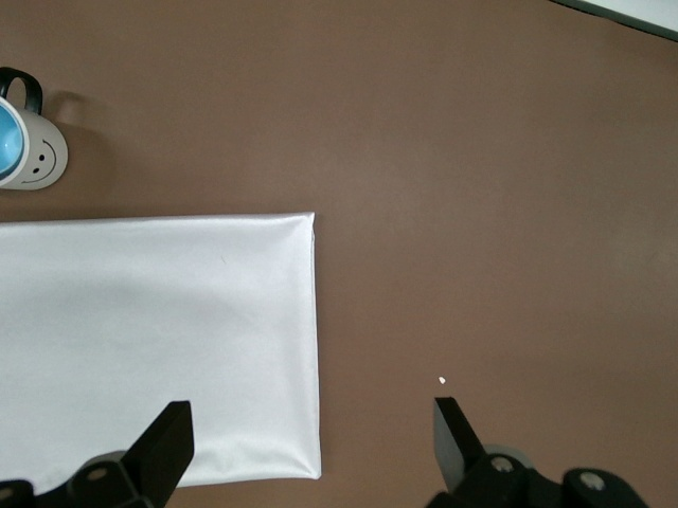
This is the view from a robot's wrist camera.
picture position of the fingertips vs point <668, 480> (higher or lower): higher
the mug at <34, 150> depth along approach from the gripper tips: 264 mm
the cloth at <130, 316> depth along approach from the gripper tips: 334 mm
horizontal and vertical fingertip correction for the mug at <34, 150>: 295 mm left, 136 mm up
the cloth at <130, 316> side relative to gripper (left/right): left
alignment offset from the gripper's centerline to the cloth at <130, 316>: 244 mm left, 54 mm down
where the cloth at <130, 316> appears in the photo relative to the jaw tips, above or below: above
